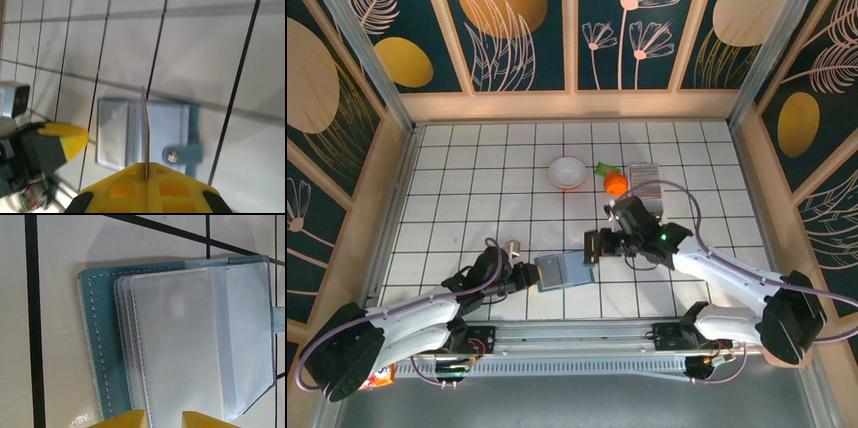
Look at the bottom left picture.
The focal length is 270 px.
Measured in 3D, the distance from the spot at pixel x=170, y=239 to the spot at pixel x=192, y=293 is 30 mm.
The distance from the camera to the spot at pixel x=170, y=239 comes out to 133 mm.
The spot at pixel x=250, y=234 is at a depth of 189 mm.
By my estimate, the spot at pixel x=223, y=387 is 148 mm from the camera.
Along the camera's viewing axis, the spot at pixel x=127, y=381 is 105 mm out.
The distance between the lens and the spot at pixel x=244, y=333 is 166 mm.
